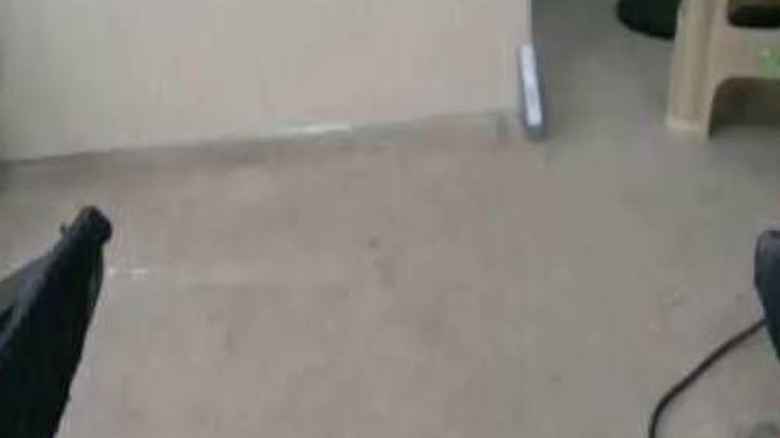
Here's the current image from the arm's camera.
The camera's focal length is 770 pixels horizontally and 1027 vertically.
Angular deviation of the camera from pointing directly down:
66 deg
